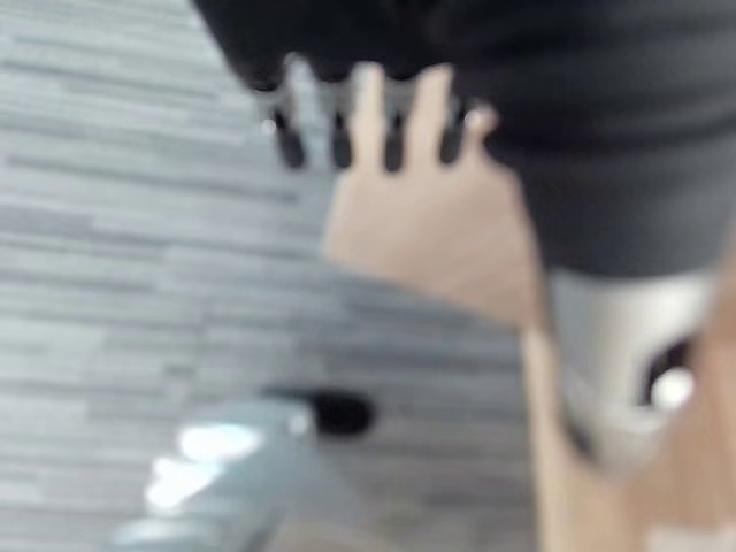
Between the spot at pixel x=125, y=70 and the spot at pixel x=153, y=446, the more distant from the lens is the spot at pixel x=125, y=70.
Checking the spot at pixel x=252, y=31 against the spot at pixel x=43, y=242, the farther from the camera turns out to be the spot at pixel x=43, y=242.
Between the spot at pixel x=221, y=254 and the spot at pixel x=193, y=192, the distance is 11.7 centimeters.
The depth at the spot at pixel x=221, y=254 is 55.5 centimeters.
Looking through the camera, the spot at pixel x=193, y=192 is about 57.8 centimeters away.
The z-distance from the camera to the spot at pixel x=634, y=215 is 7.5 centimeters.
